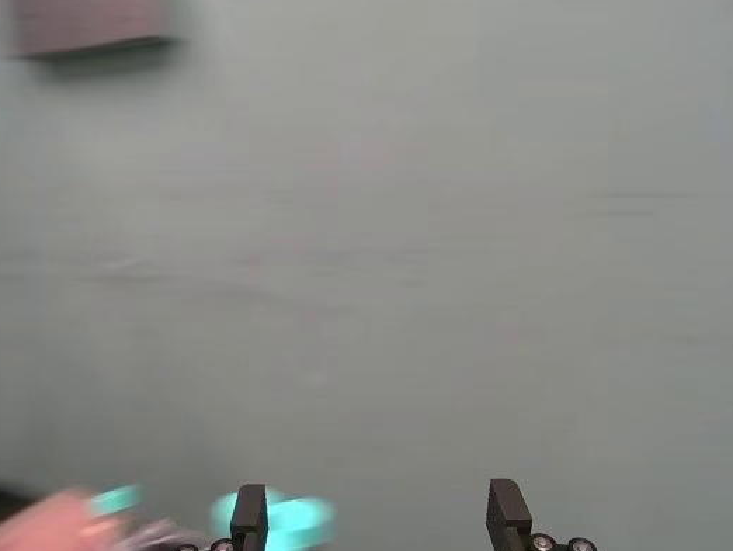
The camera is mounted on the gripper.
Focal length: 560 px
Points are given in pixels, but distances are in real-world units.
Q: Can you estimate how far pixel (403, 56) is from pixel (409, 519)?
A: 57.7 cm.
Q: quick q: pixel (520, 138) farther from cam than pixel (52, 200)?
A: No.
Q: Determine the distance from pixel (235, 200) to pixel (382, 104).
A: 23.7 cm.
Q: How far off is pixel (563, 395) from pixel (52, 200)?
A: 81.2 cm.
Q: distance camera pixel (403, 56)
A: 62.6 cm.
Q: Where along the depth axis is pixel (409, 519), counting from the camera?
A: 72.7 cm.
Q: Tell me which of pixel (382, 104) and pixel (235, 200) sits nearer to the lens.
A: Pixel (382, 104).
